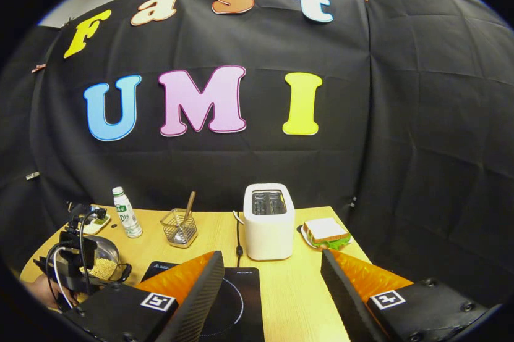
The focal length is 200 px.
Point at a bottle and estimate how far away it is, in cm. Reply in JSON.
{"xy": [126, 212], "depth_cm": 49.6}
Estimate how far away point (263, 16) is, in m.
0.669
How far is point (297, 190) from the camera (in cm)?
93.4
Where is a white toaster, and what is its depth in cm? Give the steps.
Pixel: (269, 211)
Edge pixels: (245, 222), (295, 220)
Size in the image = sqrt((295 - 245)**2 + (222 - 220)**2) = 50 px
Real size ~ 11.4 cm
Distance from the camera = focal length * real size / size in the image = 200 * 11.4 / 50 = 45.6 cm
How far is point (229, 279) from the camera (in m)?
0.356
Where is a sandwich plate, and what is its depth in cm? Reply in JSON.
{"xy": [299, 229], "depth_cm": 61.5}
